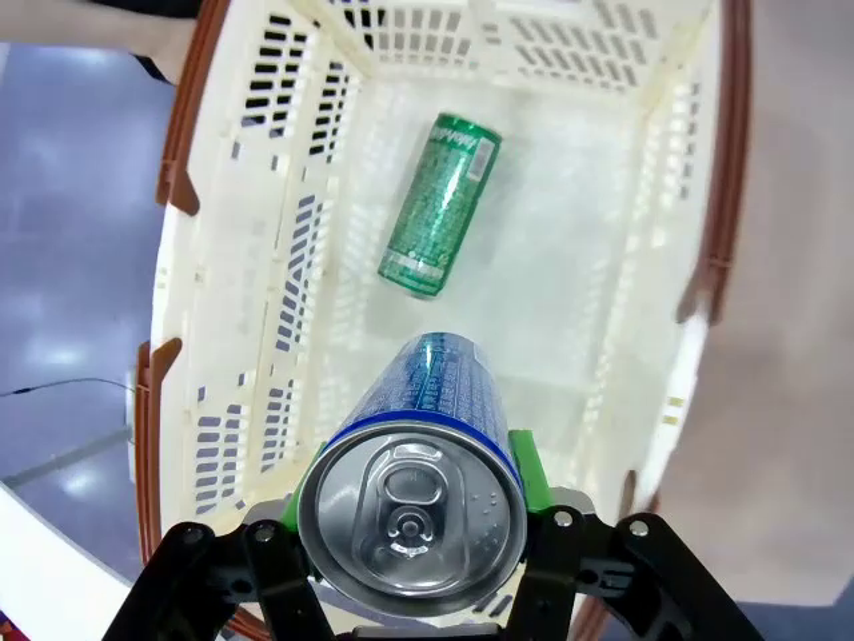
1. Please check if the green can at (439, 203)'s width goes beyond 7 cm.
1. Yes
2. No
2.
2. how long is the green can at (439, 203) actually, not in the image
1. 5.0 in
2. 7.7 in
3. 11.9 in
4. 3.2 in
1.
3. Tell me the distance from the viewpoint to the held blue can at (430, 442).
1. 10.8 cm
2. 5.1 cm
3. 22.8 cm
1.
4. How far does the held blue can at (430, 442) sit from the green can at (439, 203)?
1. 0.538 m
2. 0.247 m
2.
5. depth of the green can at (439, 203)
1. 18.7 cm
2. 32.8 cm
2.
